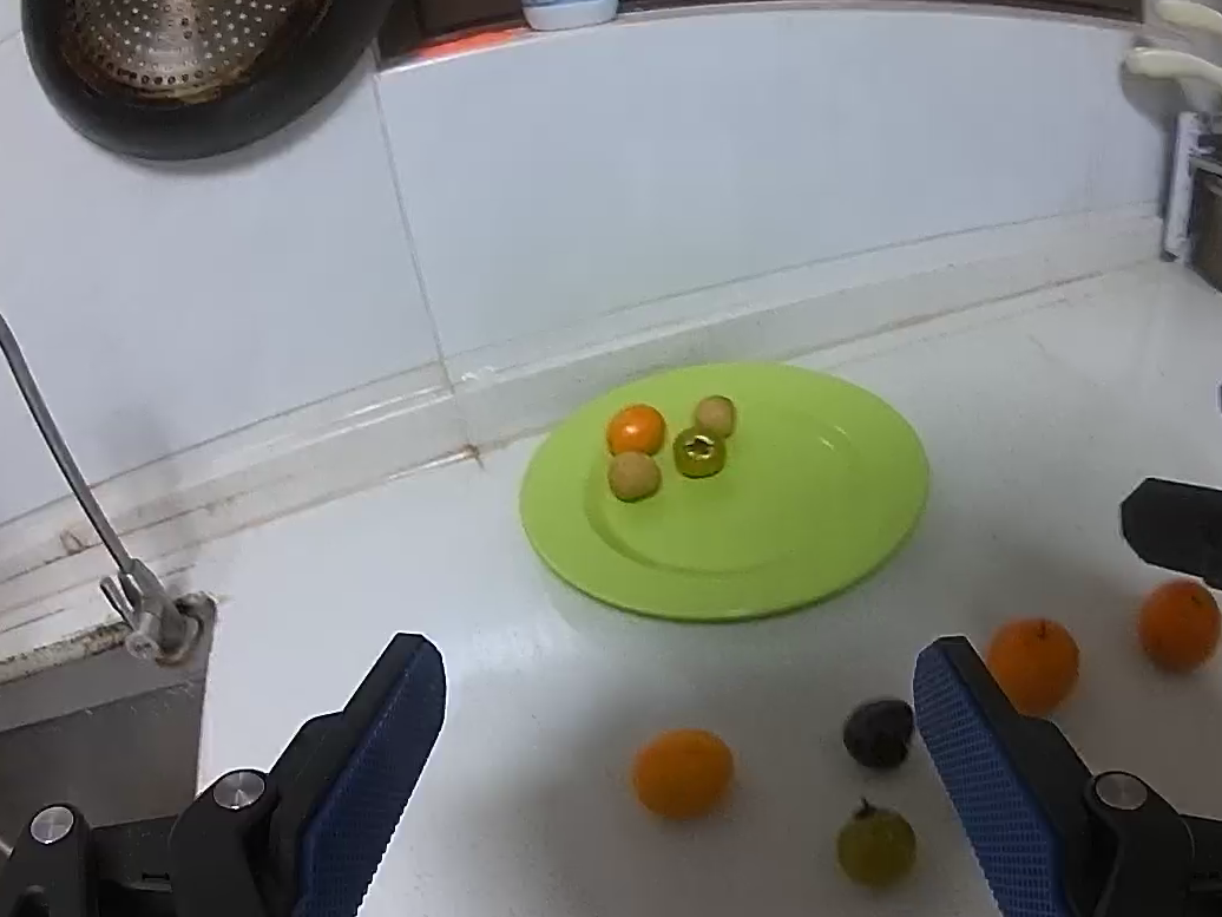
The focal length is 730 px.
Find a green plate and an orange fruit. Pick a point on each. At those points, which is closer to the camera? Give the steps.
Green plate: pixel (821, 485), depth ≈ 39.1 cm
Orange fruit: pixel (1031, 655), depth ≈ 24.8 cm
Compare the depths: 24.8 < 39.1
Closer: orange fruit
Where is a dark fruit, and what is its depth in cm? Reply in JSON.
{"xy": [880, 731], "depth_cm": 24.4}
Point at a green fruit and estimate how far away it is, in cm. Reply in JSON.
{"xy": [880, 842], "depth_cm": 20.5}
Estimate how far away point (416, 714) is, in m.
0.097
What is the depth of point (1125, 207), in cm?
60.7
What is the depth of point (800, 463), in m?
0.409
